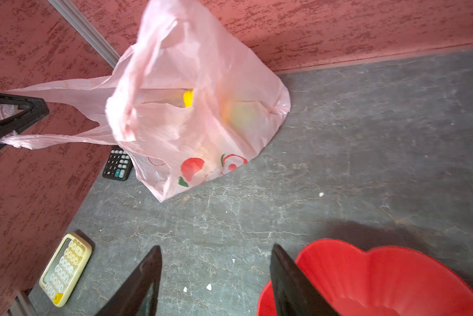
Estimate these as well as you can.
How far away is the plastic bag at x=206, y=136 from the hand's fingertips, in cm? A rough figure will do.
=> Approximately 20 centimeters.
